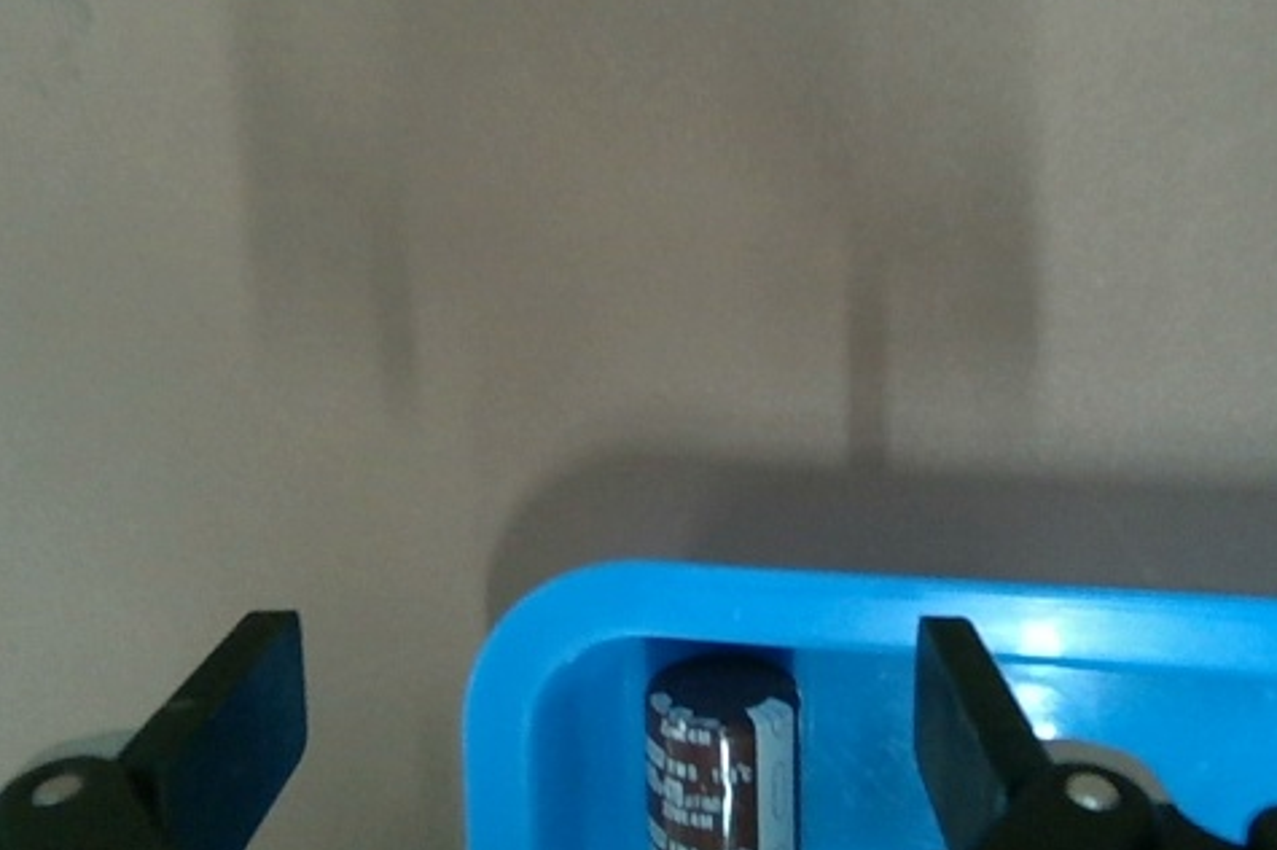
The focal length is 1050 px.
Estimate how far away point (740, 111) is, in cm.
20.1
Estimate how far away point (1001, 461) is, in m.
0.200
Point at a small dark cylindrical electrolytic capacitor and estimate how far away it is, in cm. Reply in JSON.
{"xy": [724, 711], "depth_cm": 18.7}
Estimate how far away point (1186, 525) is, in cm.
19.5
